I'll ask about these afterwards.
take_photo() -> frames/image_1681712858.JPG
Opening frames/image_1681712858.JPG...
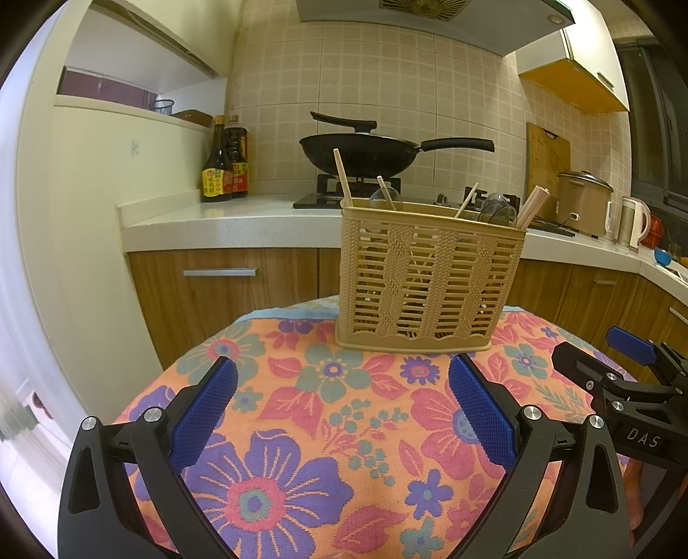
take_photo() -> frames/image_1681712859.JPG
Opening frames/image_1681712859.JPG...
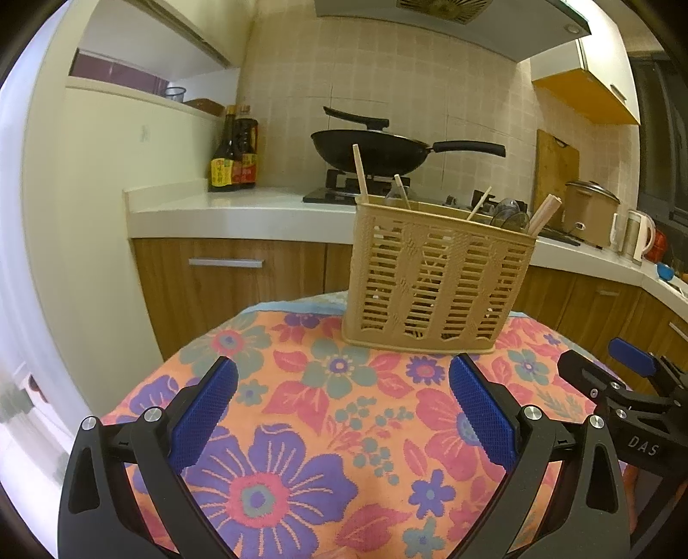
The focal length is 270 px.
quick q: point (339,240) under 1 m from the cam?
Yes.
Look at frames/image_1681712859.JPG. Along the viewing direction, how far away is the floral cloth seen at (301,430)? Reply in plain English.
The floral cloth seen at (301,430) has a depth from the camera of 0.171 m.
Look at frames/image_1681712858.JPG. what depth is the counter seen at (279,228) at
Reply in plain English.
The distance from the camera to the counter seen at (279,228) is 0.390 m.
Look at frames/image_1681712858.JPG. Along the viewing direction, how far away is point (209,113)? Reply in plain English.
The distance from the camera to point (209,113) is 0.747 m.
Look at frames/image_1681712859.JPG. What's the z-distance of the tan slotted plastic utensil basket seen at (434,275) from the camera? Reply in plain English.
The estimated depth of the tan slotted plastic utensil basket seen at (434,275) from the camera is 0.231 m.
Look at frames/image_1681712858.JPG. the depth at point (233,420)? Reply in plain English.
Point (233,420) sits 0.175 m from the camera.
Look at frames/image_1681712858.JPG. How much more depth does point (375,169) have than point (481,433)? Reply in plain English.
From the viewpoint, point (375,169) is farther than point (481,433) by approximately 0.515 m.
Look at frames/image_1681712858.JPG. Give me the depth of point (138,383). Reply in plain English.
The depth of point (138,383) is 0.413 m.
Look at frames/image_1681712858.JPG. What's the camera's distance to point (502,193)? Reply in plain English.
In camera coordinates, point (502,193) has a depth of 0.943 m.
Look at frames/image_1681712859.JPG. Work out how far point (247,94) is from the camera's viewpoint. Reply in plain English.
The depth of point (247,94) is 0.760 m.
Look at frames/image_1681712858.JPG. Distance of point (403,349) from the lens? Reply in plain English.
The distance between the lens and point (403,349) is 0.267 m.
